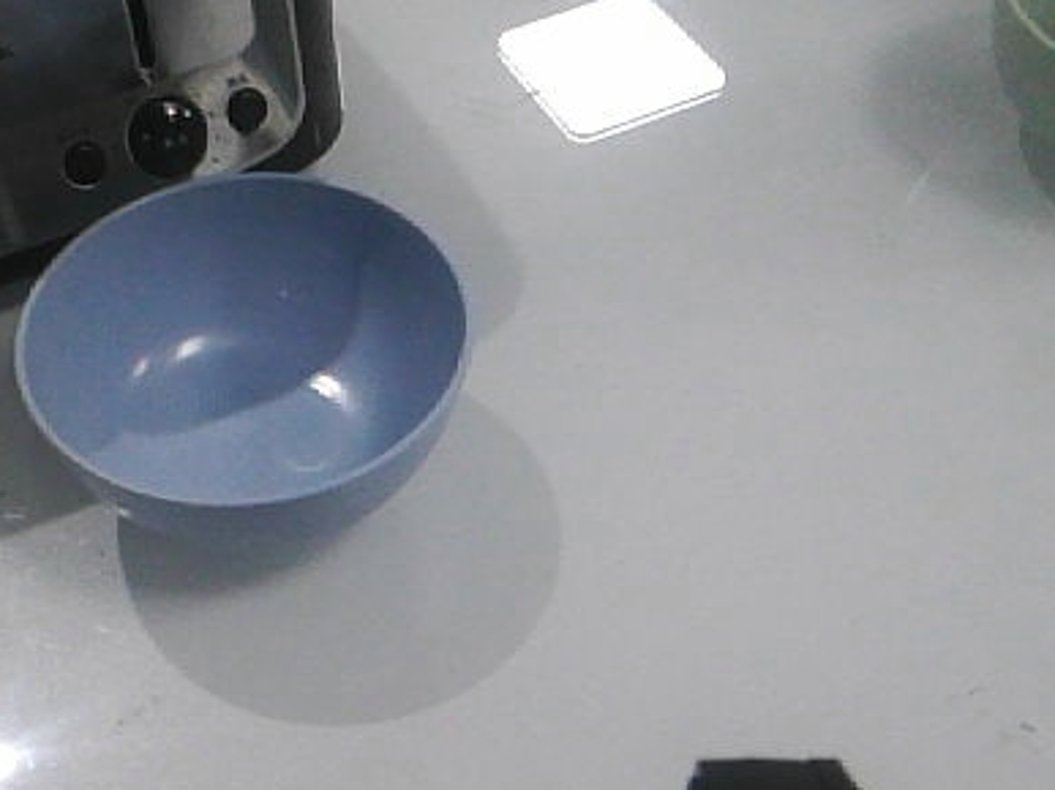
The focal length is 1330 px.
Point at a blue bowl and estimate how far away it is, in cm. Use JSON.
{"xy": [241, 352], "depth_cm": 45.2}
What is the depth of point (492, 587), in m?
0.401
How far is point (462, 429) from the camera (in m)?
0.440
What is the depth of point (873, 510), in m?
0.409
